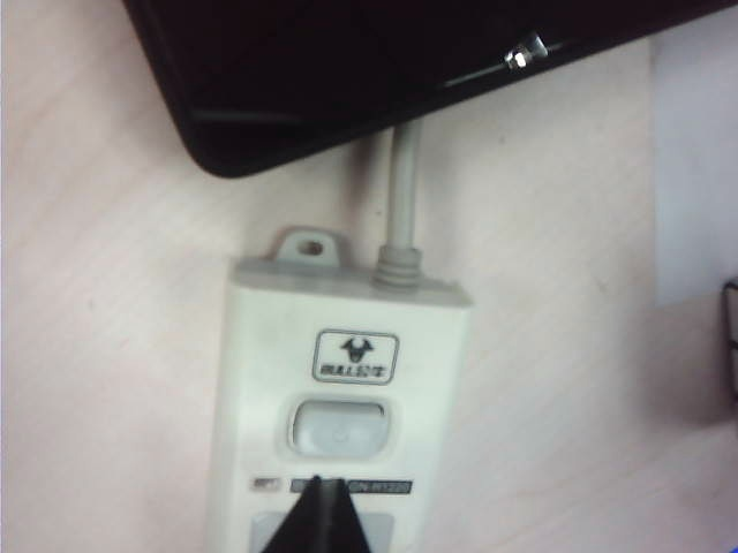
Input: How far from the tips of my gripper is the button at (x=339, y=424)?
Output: 27 mm in a straight line.
